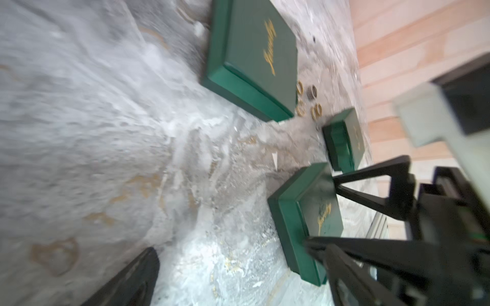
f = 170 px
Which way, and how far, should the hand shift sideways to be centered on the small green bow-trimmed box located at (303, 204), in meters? right: 0.055 meters
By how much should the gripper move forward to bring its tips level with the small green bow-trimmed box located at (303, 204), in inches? around 2.1 inches
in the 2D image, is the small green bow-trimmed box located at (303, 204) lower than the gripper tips no
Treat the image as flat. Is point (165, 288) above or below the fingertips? below
